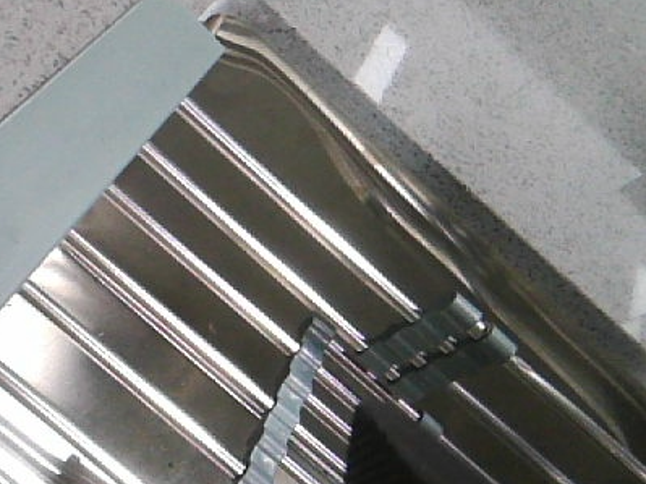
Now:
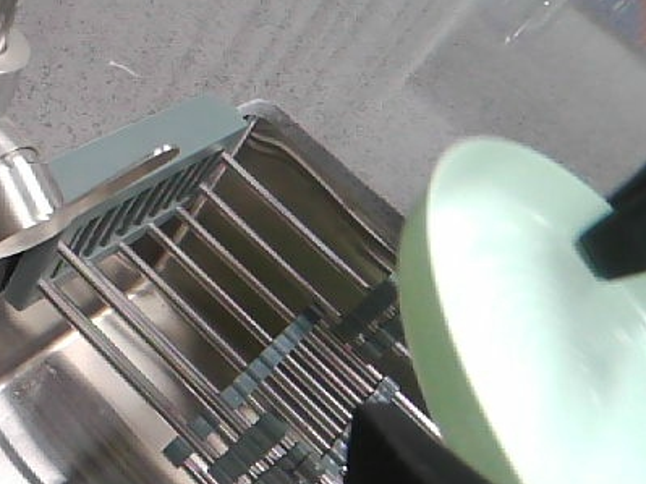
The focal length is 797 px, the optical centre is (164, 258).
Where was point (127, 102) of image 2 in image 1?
[11, 44]
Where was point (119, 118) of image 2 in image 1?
[0, 89]
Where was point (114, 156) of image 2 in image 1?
[1, 194]
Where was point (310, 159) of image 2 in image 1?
[313, 88]
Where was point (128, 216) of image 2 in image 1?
hidden
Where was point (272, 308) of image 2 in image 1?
[268, 346]
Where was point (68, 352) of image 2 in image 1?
out of view
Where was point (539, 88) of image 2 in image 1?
out of view
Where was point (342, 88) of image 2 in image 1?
out of view
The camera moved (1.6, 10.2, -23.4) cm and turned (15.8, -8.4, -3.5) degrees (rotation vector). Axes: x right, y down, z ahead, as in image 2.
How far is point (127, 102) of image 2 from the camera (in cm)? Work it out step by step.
In image 1: (11, 44)
Lens distortion: small
With the camera's turn undone = (11, 44) rotated by (-15.8, 8.4, 3.5) degrees = (140, 266)
Disparity in y = 266 - 102 = 164 px
Pixels from centre = 266 - 258 = 8 px
Depth = (focal length · move down - pixels from centre · move ahead) / disparity = (797 · 10.2 - 8 · (-23.4)) / 164 = (8129.4 - (-187.2)) / 164 = 8316.6 / 164 = 50.7 cm
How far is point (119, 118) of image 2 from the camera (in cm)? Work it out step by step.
In image 1: (0, 89)
Lens distortion: small
With the camera's turn undone = (0, 89) rotated by (-15.8, 8.4, 3.5) degrees = (125, 307)
Disparity in y = 307 - 118 = 189 px
Pixels from centre = 307 - 258 = 49 px
Depth = (focal length · move down - pixels from centre · move ahead) / disparity = (797 · 10.2 - 49 · (-23.4)) / 189 = (8129.4 - (-1146.6)) / 189 = 9276 / 189 = 49.1 cm
